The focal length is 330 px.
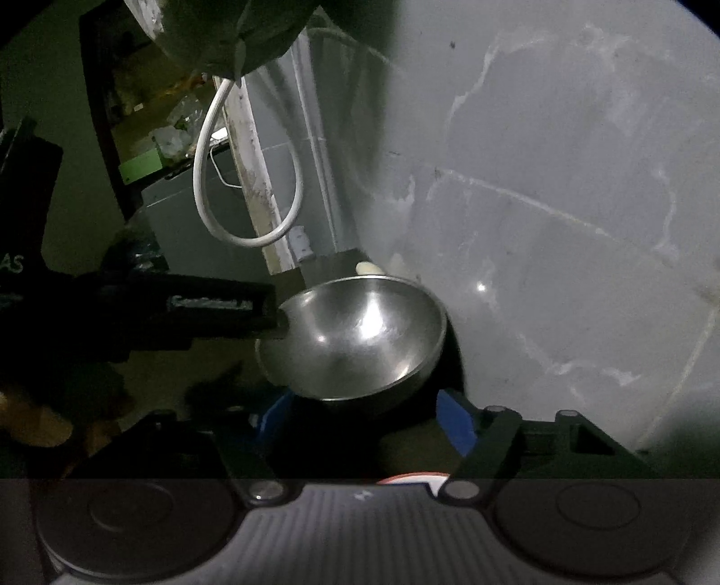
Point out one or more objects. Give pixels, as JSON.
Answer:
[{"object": "plastic bag", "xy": [234, 32]}]

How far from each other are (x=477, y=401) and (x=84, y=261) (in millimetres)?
1867

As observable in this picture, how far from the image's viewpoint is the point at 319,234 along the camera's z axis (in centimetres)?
63.1

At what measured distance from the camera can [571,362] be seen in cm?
10.6

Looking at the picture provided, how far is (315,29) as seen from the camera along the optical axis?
0.884 feet

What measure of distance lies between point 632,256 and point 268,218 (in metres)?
0.64

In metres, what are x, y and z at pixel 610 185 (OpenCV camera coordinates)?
(0.066, -0.034, 0.067)

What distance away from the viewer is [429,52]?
119mm

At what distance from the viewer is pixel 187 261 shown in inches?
37.71

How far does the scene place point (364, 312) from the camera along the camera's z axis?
0.849 feet

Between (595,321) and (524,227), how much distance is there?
0.146 ft

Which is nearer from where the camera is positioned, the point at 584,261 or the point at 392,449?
the point at 584,261

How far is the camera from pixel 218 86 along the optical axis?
47.5 centimetres

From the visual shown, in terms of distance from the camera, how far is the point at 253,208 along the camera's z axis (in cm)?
61.2

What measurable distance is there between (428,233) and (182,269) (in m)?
1.00

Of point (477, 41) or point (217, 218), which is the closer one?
point (477, 41)

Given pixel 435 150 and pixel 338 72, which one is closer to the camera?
pixel 435 150

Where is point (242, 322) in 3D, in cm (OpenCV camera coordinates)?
(-5.0, 0.5, 13.1)
